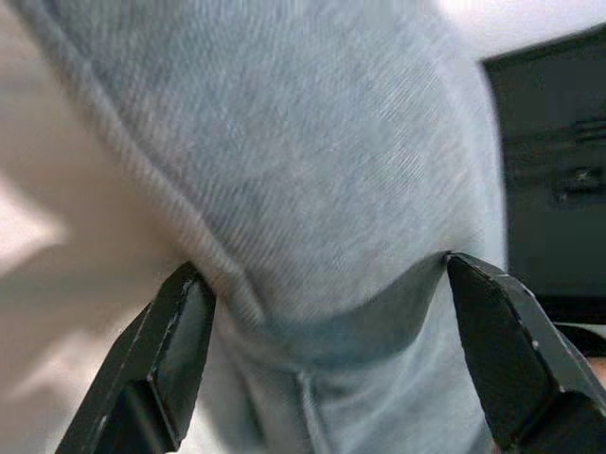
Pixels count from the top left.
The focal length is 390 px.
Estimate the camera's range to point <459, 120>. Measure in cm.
About 10.4 centimetres

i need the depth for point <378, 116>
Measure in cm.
About 8.4 centimetres

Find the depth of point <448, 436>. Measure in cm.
About 13.7 centimetres

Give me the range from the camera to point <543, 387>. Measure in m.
About 0.068 metres

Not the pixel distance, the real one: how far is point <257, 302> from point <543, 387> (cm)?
About 5.6 centimetres

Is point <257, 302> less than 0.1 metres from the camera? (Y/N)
Y

